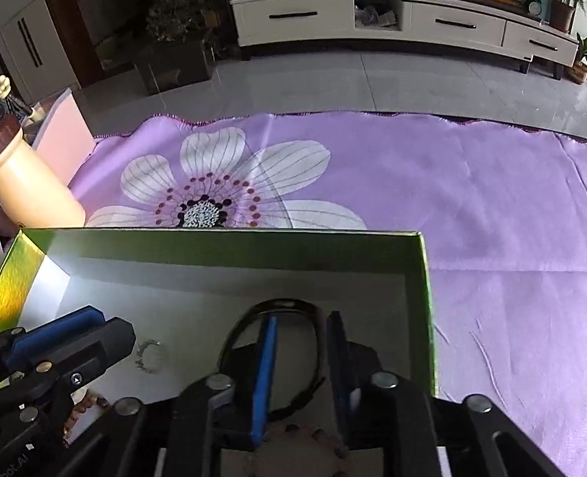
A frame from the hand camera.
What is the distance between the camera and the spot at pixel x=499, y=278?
18.7 centimetres.
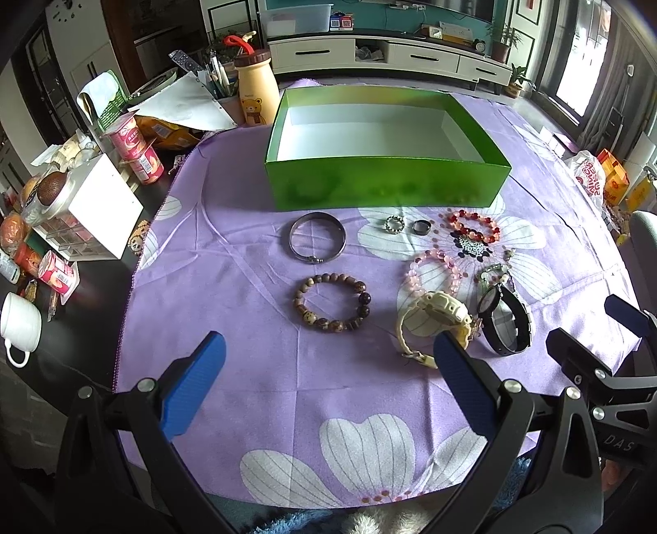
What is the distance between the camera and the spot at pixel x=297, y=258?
25.6 centimetres.
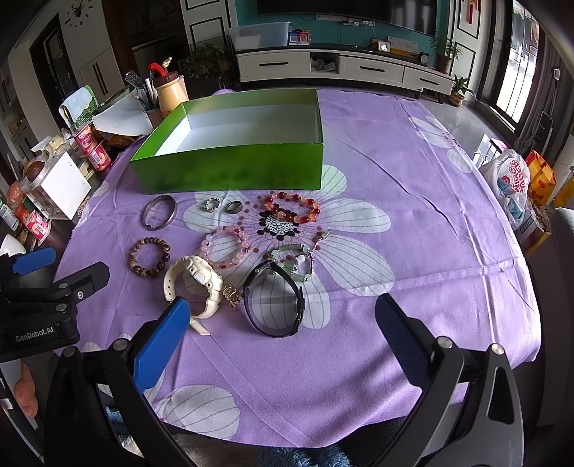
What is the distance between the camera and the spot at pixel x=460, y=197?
27.4 centimetres.
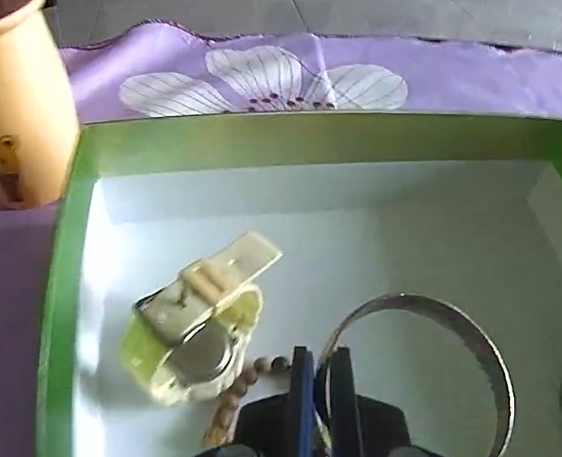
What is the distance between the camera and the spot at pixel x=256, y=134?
24.2 centimetres.
